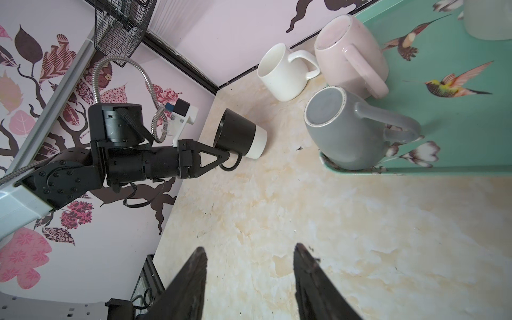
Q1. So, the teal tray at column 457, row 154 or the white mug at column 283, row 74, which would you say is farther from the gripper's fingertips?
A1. the white mug

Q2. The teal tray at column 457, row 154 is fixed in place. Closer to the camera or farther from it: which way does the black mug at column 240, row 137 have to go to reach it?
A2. closer

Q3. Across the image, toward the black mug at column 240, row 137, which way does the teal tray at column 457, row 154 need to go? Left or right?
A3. left

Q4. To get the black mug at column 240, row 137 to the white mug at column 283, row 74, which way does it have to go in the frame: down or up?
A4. up

